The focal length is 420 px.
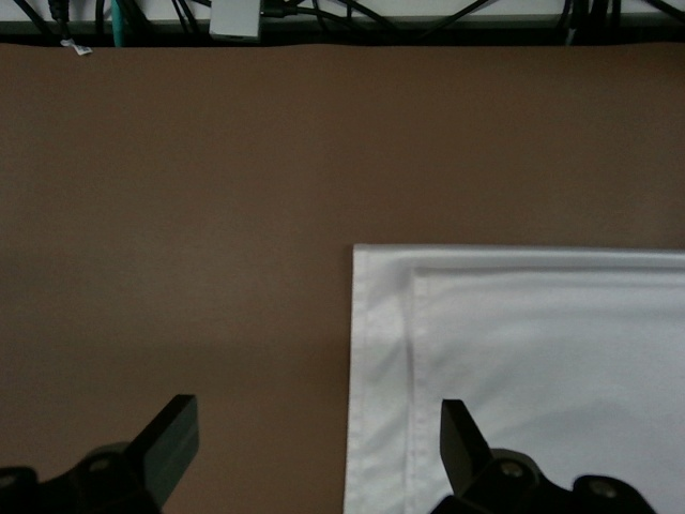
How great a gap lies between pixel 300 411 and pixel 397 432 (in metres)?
0.071

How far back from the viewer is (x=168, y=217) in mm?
309

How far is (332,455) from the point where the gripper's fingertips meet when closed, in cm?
15.3

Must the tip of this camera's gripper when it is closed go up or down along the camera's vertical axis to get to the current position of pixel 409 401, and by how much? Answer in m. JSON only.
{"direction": "down", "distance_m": 0.037}

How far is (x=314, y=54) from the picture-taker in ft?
1.024

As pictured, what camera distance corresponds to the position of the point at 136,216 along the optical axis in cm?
30.9

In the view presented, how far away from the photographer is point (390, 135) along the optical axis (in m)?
0.306

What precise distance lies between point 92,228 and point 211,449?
0.186 meters

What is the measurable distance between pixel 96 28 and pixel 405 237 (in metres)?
0.294

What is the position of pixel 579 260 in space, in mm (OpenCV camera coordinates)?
(167, -1, 295)

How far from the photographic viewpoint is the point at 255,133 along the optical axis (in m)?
0.310

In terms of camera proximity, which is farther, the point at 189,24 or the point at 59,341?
the point at 189,24

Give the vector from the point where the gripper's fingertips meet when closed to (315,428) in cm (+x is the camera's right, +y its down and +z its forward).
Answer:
(-1.2, 5.8, 13.4)

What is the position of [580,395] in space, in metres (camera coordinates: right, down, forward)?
(0.165, 0.094, 0.290)

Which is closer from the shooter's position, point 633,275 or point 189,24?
point 633,275

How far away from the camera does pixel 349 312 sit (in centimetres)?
30.1

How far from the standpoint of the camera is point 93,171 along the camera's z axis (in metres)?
0.312

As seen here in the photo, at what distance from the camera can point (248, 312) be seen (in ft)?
0.995

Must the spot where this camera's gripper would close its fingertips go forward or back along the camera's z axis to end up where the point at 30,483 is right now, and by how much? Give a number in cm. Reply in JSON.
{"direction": "back", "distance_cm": 6.5}

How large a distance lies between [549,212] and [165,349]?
29.8 centimetres

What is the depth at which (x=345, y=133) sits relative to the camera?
308mm

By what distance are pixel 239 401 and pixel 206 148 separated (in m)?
0.189

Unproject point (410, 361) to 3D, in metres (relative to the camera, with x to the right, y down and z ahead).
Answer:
(0.046, 0.071, 0.296)

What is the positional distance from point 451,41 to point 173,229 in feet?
0.842
